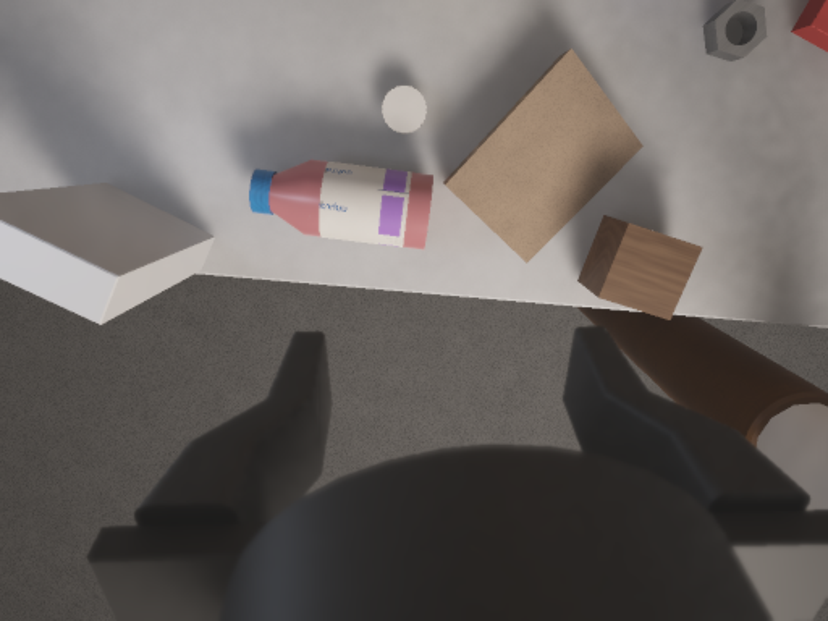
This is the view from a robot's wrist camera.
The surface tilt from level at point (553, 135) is 20 deg.
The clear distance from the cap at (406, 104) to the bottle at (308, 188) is 26 mm.
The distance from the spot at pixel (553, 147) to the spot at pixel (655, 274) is 111 mm.
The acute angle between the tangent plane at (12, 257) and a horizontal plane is 0 deg.
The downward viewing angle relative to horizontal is 75 deg.
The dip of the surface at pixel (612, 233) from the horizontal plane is 90 deg.
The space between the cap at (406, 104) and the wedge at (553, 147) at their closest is 39 mm.
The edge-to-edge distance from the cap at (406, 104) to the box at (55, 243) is 153 mm.
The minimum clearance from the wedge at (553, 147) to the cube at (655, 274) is 15 mm.
